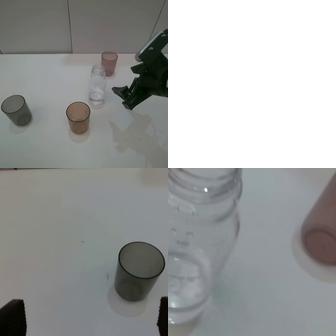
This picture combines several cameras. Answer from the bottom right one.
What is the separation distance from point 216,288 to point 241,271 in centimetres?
3.2

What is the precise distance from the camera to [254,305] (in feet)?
1.013

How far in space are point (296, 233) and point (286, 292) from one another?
0.074 metres

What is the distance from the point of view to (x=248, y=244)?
0.342 m

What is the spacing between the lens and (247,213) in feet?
1.187

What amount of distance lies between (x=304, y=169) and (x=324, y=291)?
0.550ft

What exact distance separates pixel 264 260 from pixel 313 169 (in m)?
0.162

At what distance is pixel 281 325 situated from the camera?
0.307 metres

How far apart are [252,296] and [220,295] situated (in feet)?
0.099

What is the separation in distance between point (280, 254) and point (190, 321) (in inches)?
4.57

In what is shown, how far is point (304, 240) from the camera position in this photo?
36.1 cm

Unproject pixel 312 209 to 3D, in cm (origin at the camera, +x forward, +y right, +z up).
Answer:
(35.1, 6.3, 4.5)

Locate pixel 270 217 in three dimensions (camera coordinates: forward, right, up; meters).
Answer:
(0.369, 0.020, 0.038)

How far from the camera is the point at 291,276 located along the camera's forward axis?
1.106 ft

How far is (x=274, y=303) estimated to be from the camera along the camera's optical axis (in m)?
0.316

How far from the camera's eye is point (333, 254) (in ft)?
1.115

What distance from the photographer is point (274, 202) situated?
383 millimetres

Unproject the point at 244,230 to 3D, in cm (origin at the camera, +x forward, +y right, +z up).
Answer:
(34.9, -0.7, 2.2)
